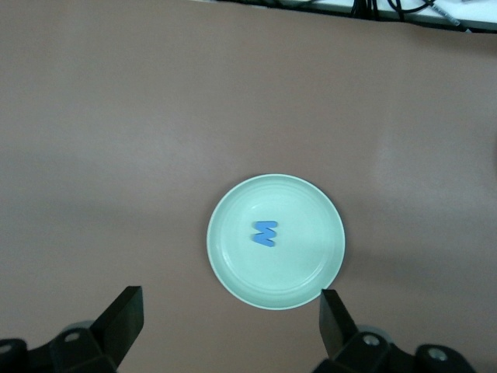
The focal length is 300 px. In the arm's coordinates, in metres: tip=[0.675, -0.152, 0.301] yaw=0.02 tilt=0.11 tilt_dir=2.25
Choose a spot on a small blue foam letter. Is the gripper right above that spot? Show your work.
Small blue foam letter: at (262, 237)
Going straight down, the gripper lands at: (258, 231)
Error right in the picture ≈ 0.007 m
Error up in the picture ≈ -0.009 m
Picture right, in the arm's axes = (cos(yaw), sin(yaw)) = (cos(0.02), sin(0.02)) = (1.000, 0.020)
Picture up, in the arm's axes = (-sin(yaw), cos(yaw)) = (-0.020, 1.000)
Move = error right * picture right + error up * picture up = 0.007 * (1.000, 0.020) + (-0.009) * (-0.020, 1.000) = (0.007, -0.009) m
Target = tip + move = (0.675, -0.152) + (0.007, -0.009) = (0.682, -0.161) m
Distance to move = sqrt(0.007^2 + (-0.009)^2) = 0.011 m
Lined up (within 0.02 m)? 0.011 < 0.02, so yes
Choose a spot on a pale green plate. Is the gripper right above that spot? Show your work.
Pale green plate: at (273, 267)
Going straight down, the gripper lands at: (258, 231)
Error right in the picture ≈ 0.022 m
Error up in the picture ≈ -0.056 m
Picture right, in the arm's axes = (cos(yaw), sin(yaw)) = (cos(0.02), sin(0.02)) = (1.000, 0.020)
Picture up, in the arm's axes = (-sin(yaw), cos(yaw)) = (-0.020, 1.000)
Move = error right * picture right + error up * picture up = 0.022 * (1.000, 0.020) + (-0.056) * (-0.020, 1.000) = (0.023, -0.056) m
Target = tip + move = (0.675, -0.152) + (0.023, -0.056) = (0.698, -0.208) m
Distance to move = sqrt(0.023^2 + (-0.056)^2) = 0.061 m
Lined up (within 0.02 m)? 0.061 >= 0.02, so no
